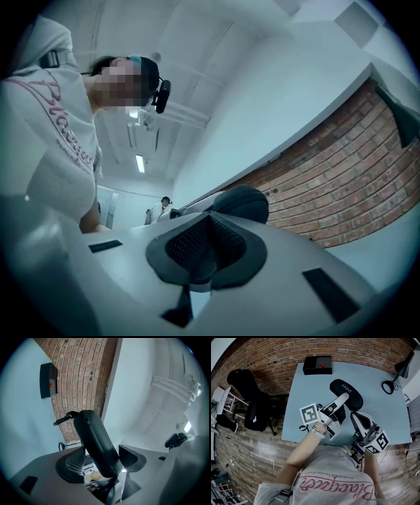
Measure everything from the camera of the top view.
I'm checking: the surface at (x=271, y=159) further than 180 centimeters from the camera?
No
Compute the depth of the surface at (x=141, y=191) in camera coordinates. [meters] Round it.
3.43
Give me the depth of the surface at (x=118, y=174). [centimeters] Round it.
320
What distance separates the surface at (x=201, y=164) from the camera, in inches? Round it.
71
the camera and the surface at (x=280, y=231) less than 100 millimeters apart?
Yes
